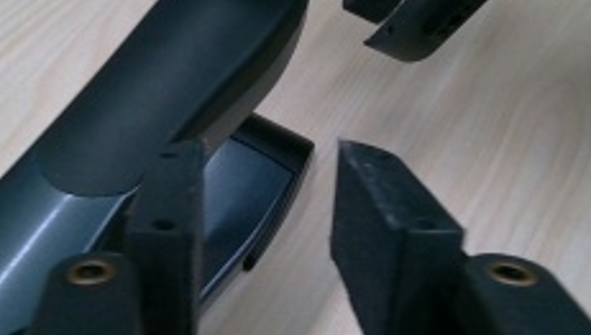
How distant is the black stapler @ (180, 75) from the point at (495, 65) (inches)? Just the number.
7.7
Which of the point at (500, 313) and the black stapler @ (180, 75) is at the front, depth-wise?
point at (500, 313)
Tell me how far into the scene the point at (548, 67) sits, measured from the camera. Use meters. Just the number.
0.279
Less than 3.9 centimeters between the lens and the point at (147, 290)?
no
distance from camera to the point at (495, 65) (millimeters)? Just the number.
277
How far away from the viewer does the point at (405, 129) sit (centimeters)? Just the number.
24.8
